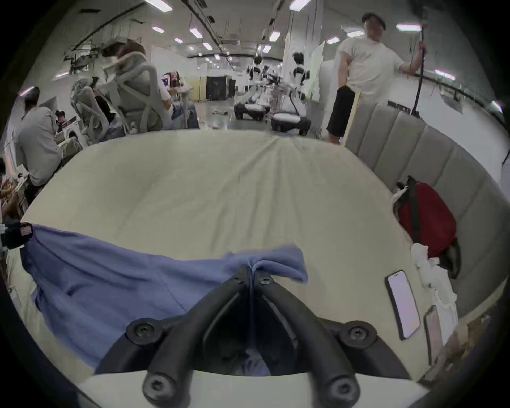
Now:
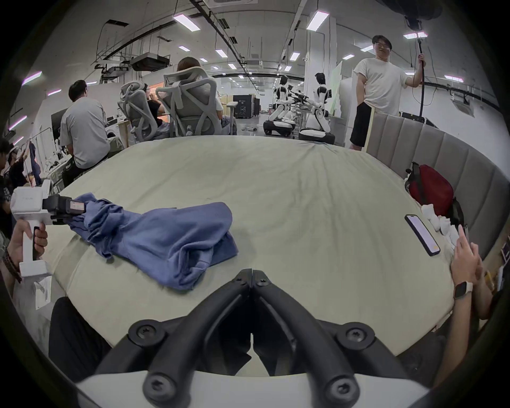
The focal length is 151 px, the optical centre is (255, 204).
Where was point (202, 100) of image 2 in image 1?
[142, 91]
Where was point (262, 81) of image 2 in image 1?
[239, 61]
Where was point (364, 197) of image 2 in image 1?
[326, 254]
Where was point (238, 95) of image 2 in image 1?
[212, 76]
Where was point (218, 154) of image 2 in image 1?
[138, 171]
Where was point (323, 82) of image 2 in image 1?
[301, 62]
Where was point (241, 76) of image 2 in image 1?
[217, 57]
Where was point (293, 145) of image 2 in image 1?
[248, 141]
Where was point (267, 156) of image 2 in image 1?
[195, 170]
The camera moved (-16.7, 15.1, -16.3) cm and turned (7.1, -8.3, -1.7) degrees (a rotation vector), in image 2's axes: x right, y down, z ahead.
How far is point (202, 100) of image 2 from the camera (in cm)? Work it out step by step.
Same point in image 1: (142, 91)
Lens distortion: too large to triangulate
Depth by eye ≈ 89.3 cm
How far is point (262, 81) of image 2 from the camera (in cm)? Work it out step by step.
Same point in image 1: (239, 61)
Lens distortion: too large to triangulate
Depth by eye ≈ 532.7 cm
